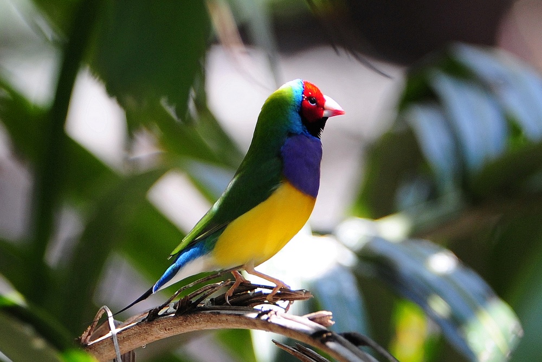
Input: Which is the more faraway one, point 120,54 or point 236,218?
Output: point 120,54
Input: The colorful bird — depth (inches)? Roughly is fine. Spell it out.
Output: sixteen inches
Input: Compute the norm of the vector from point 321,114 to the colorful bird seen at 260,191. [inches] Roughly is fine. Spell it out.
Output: two inches
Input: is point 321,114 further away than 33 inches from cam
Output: no
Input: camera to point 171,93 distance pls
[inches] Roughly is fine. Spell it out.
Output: seventeen inches
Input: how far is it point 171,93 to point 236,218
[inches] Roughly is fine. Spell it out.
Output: three inches
